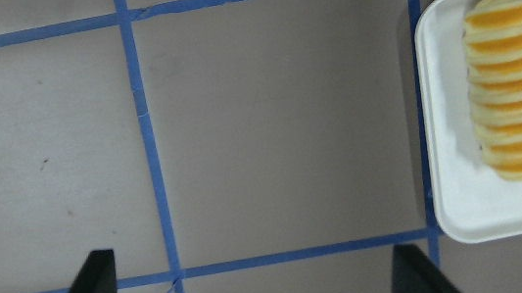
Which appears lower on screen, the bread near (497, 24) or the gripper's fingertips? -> The gripper's fingertips
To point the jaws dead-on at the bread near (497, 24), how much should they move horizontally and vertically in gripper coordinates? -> Right 19.7 cm, up 8.9 cm
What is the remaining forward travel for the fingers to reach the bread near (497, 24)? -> Around 19.3 cm
